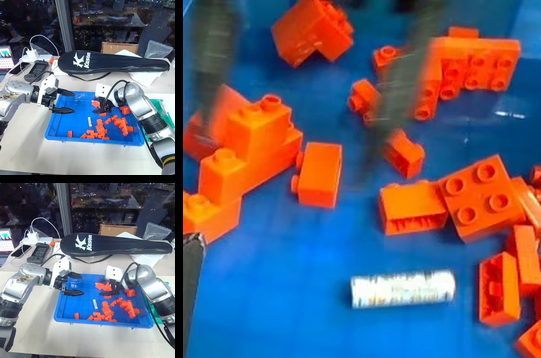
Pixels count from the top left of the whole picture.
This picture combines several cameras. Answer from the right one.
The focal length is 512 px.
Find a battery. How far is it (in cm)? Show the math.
Location: (402, 290)
Endpoints: (351, 293), (455, 285)
Size in the image = sqrt((455 - 351)**2 + (293 - 285)**2) = 104 px
True size ~ 4.4 cm
Depth = focal length * true size / size in the image = 512 * 4.4 / 104 = 21.7 cm
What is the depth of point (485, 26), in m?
0.304
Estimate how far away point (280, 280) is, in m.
0.227
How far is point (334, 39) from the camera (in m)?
0.293
